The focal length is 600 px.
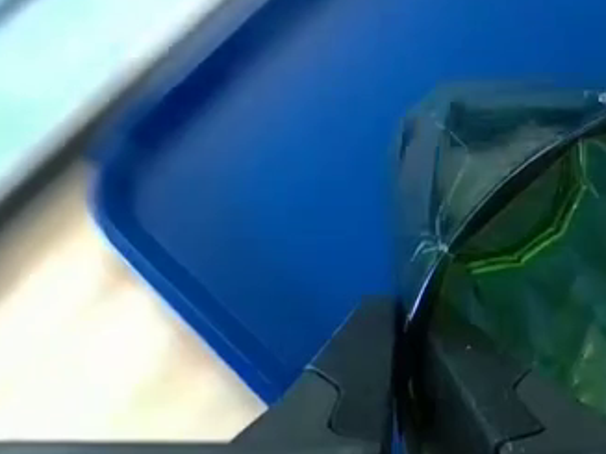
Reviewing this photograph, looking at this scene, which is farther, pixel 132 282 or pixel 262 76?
pixel 262 76

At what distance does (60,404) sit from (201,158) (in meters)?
0.178

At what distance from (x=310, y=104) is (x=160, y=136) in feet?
0.345

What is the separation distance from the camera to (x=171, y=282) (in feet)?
1.222

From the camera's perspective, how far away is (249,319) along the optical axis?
1.216 ft

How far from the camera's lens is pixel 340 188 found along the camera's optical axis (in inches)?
15.32

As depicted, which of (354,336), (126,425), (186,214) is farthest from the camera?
(186,214)

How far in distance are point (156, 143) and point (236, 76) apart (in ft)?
0.242

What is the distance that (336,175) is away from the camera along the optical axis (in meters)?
0.393

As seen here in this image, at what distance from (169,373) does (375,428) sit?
0.326 m

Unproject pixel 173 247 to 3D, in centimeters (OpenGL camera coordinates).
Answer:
(-8.3, -1.3, -39.7)

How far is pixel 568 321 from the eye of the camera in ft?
0.404

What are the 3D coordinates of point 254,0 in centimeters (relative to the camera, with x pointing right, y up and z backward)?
(-3.4, 16.2, -43.2)

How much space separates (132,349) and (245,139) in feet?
0.507

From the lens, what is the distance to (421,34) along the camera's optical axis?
419mm

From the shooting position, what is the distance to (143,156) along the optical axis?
1.374 feet

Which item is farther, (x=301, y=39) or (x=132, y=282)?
(x=301, y=39)

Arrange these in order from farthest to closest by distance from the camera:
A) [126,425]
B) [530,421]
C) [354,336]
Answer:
[126,425]
[354,336]
[530,421]

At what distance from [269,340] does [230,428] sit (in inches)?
2.14

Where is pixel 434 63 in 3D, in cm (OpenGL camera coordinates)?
(9.1, 11.3, -40.8)

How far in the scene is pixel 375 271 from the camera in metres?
0.364

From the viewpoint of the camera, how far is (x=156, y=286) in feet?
1.215

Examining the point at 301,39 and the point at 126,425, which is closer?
the point at 126,425
